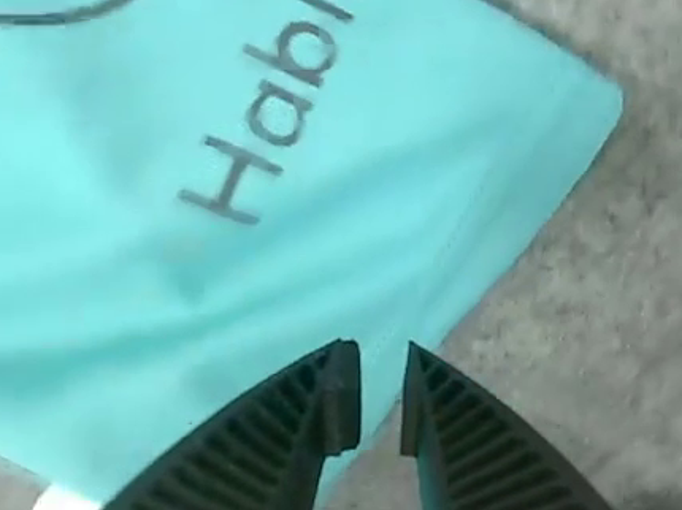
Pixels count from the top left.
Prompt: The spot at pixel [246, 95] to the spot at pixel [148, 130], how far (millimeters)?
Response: 25

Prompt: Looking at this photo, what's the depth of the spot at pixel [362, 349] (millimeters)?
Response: 193

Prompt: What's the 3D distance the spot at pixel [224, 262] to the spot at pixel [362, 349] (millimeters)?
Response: 43

